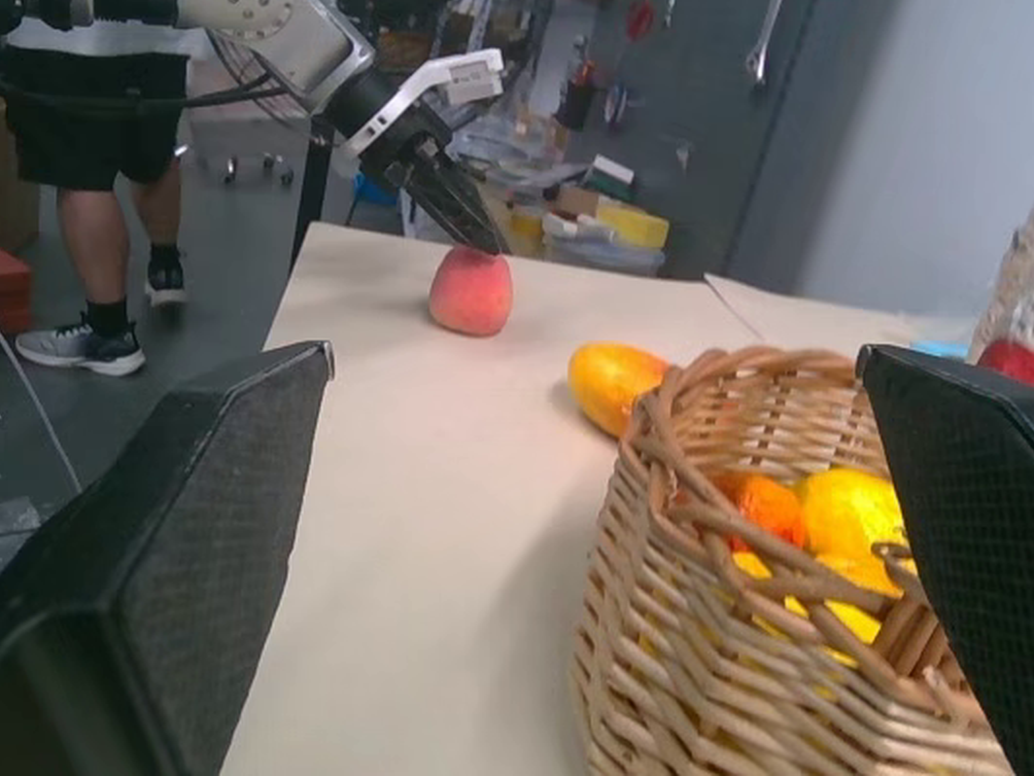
From the image, the width of the pink peach at <471, 288> is estimated at 0.054 meters.
When the basket at <700, 677> and the pink peach at <471, 288> are compared by camera distance, the farther is the pink peach.
